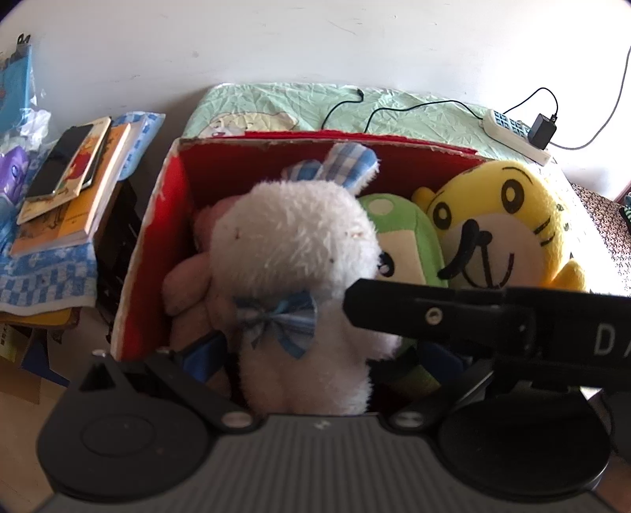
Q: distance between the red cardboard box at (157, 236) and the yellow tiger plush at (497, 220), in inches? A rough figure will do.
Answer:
Straight line: 8 in.
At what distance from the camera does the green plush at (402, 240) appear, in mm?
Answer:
155 mm.
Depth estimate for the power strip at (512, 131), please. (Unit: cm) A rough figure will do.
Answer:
About 46 cm.
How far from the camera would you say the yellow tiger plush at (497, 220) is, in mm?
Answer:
Estimated at 155 mm.
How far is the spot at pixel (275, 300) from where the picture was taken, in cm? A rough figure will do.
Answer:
Around 12 cm.
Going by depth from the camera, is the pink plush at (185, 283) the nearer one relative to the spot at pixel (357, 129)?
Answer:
Yep.
